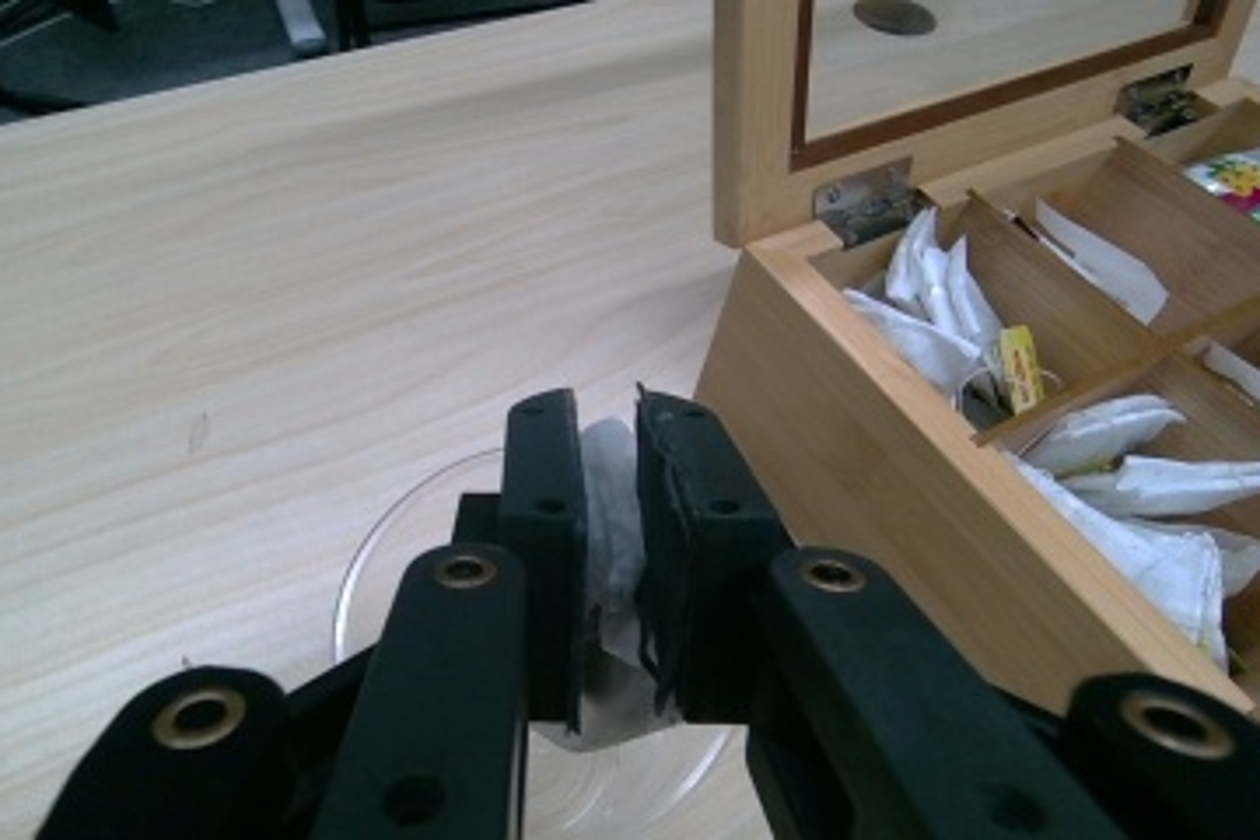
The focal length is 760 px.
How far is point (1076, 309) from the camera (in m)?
0.216
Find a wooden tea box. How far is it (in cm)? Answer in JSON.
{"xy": [894, 484], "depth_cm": 19.5}
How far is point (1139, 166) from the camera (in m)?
0.250
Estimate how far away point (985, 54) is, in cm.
24.0
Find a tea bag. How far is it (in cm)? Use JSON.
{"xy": [1097, 432], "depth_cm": 19.0}
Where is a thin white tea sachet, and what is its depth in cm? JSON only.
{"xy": [1118, 271], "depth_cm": 23.7}
